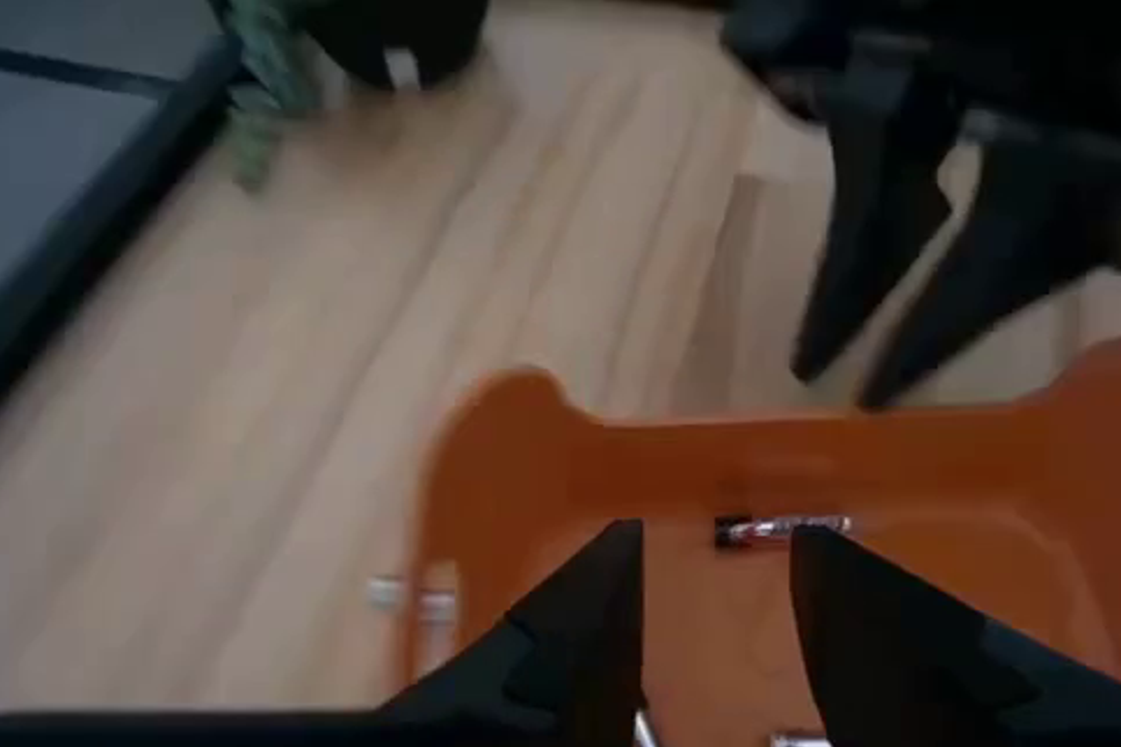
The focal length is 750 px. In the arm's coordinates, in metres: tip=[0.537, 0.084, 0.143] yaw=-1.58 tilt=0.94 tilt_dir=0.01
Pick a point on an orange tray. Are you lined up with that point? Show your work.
Orange tray: pixel (1054, 499)
Spot straight below the gripper: (692, 738)
Error right in the image ≈ 0.122 m
Error up in the image ≈ 0.071 m
Image right, in the arm's axes = (cos(yaw), sin(yaw)) = (cos(-1.58), sin(-1.58)) = (-0.009, -1.000)
Image up, in the arm's axes = (-sin(yaw), cos(yaw)) = (1.000, -0.009)
Move = error right · image right + error up · image up = 0.122 · (-0.009, -1.000) + 0.071 · (1.000, -0.009) = (0.070, -0.123) m
Target = tip + move = (0.537, 0.084) + (0.070, -0.123) = (0.607, -0.039) m
Distance to move = √(0.070² + (-0.123)²) = 0.142 m
Lined up (within 0.02 m)? 0.142 ≥ 0.02, so no
